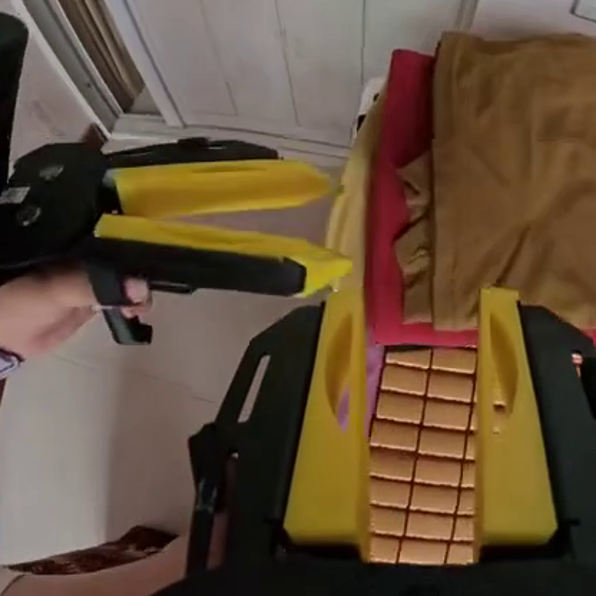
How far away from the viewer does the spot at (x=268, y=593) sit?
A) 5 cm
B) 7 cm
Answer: A
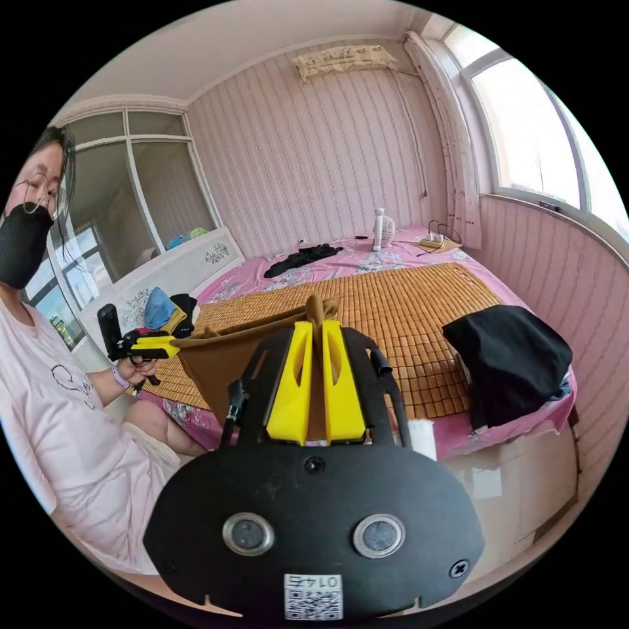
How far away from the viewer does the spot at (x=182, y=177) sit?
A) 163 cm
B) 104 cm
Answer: A
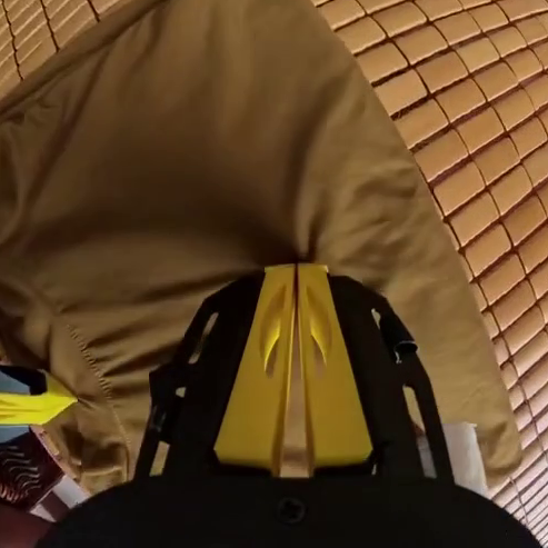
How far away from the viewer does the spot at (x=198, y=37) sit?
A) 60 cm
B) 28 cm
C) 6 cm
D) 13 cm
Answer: D
